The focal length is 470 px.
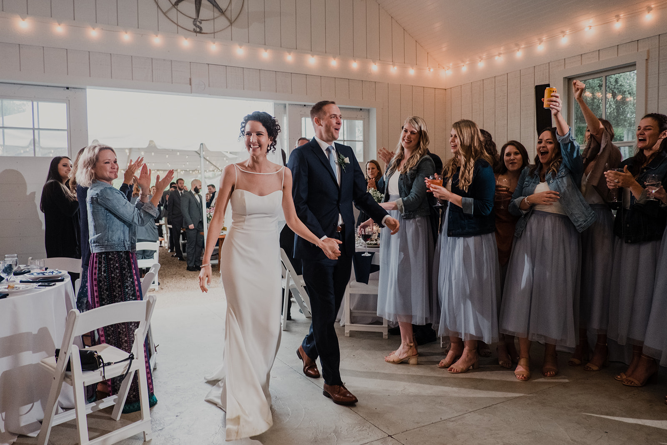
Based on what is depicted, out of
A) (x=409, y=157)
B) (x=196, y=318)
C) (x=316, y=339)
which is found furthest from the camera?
(x=196, y=318)

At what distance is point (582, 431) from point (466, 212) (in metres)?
1.49

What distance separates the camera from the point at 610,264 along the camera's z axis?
3.46 m

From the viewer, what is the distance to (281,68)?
22.3ft

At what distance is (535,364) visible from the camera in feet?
12.1

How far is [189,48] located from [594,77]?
16.9ft

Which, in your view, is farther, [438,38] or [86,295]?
[438,38]

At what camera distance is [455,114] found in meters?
7.86

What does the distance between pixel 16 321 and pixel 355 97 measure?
5761mm

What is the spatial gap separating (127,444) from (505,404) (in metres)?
2.24

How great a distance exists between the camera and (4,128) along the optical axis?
540cm

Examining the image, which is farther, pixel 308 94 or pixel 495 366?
pixel 308 94

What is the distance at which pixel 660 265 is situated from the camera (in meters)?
3.04

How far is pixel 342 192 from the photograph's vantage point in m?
3.08

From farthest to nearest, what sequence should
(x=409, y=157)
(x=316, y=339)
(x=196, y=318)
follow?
(x=196, y=318), (x=409, y=157), (x=316, y=339)

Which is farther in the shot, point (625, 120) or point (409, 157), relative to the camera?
point (625, 120)

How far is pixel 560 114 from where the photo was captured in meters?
3.11

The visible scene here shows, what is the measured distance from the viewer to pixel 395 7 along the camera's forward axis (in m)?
7.27

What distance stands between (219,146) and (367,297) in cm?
531

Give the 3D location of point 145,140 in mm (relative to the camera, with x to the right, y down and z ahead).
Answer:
(-3411, -1481, 8531)

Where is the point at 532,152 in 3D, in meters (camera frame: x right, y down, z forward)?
(2.78, -0.98, 6.58)

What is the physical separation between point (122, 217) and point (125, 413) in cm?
123

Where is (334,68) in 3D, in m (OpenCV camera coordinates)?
(0.02, -2.34, 7.16)
